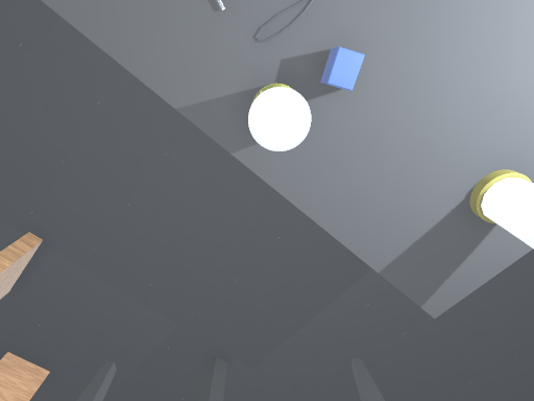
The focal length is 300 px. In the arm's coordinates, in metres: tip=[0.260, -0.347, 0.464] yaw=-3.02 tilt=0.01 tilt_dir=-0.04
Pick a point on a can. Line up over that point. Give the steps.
Can: at (278, 117)
Where the gripper would land: (257, 137)
Offset right in the image: about 0.027 m
Offset up in the image: about 0.045 m
Image right, in the arm's axes = (cos(yaw), sin(yaw)) = (cos(-3.02), sin(-3.02)) = (-0.993, -0.121)
Image up, in the arm's axes = (-sin(yaw), cos(yaw)) = (0.121, -0.993)
Move = offset right * image right + offset up * image up = 0.027 * (-0.993, -0.121) + 0.045 * (0.121, -0.993) = (-0.021, -0.048) m
Goal = tip + move = (0.260, -0.347) + (-0.021, -0.048) = (0.239, -0.395) m
Length of the move = sqrt((-0.021)^2 + (-0.048)^2) = 0.052 m
Lined up already (within 0.02 m)? 0.052 >= 0.02, so no
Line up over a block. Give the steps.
Block: at (342, 68)
Where the gripper would land: (257, 137)
Offset right in the image: about 0.110 m
Offset up in the image: about 0.096 m
Image right, in the arm's axes = (cos(yaw), sin(yaw)) = (cos(-3.02), sin(-3.02)) = (-0.993, -0.121)
Image up, in the arm's axes = (-sin(yaw), cos(yaw)) = (0.121, -0.993)
Move = offset right * image right + offset up * image up = 0.110 * (-0.993, -0.121) + 0.096 * (0.121, -0.993) = (-0.098, -0.109) m
Goal = tip + move = (0.260, -0.347) + (-0.098, -0.109) = (0.162, -0.456) m
Length of the move = sqrt((-0.098)^2 + (-0.109)^2) = 0.147 m
Lined up already (within 0.02 m)? 0.147 >= 0.02, so no
